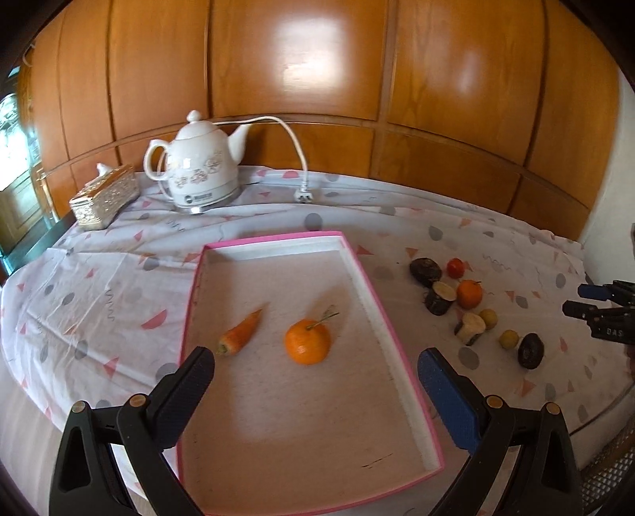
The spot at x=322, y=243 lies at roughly 32.8cm from the camera.
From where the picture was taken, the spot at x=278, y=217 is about 37.0cm away.
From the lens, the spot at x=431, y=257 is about 35.9cm away.
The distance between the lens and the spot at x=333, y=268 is 31.1cm.
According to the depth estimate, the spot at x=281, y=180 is 50.0cm from the camera.
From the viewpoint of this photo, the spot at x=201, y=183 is 38.8cm away.
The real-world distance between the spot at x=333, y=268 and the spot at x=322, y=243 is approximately 4.1cm.
